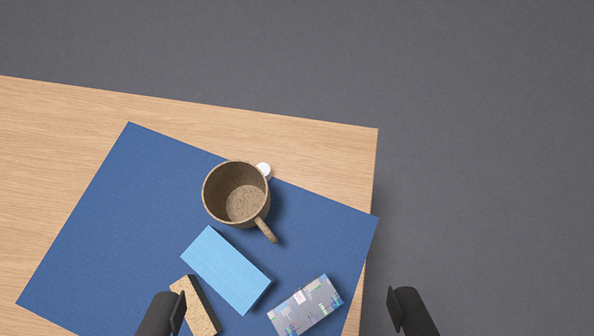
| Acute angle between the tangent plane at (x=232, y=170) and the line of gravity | 2 degrees |
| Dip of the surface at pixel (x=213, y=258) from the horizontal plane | 0 degrees |
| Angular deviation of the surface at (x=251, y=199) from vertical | 90 degrees |
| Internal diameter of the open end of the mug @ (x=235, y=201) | 8.6 cm |
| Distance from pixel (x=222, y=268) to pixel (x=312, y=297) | 13.7 cm |
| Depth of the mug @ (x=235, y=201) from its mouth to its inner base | 10.0 cm |
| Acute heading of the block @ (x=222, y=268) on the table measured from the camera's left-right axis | 40 degrees |
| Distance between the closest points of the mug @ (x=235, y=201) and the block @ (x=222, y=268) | 1.4 cm |
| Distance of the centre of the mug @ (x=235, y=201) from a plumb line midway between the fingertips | 14.6 cm |
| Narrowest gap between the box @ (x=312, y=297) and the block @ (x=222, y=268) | 2.2 cm |
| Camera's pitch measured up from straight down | 18 degrees |
